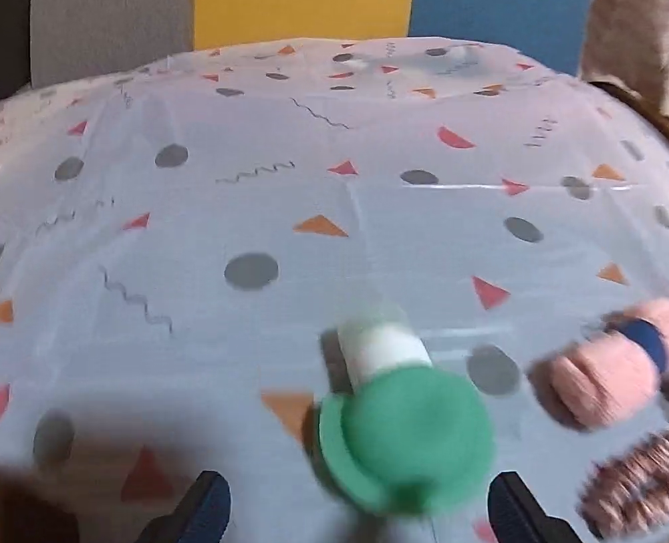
- Check whether the distance from the camera to the green cap at pixel 408,446 exceeds 24 centimeters. Yes or no?
= no
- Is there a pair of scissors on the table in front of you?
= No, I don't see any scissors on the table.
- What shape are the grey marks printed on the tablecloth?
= The grey marks are round dots.
- Compare the spot at 580,514 with the spot at 647,412: which one is closer to the camera?
= spot at 580,514
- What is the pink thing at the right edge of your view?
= A rolled pink cloth with a dark blue band
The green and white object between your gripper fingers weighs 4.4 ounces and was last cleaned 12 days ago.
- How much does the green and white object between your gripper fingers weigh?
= 4.4 ounces
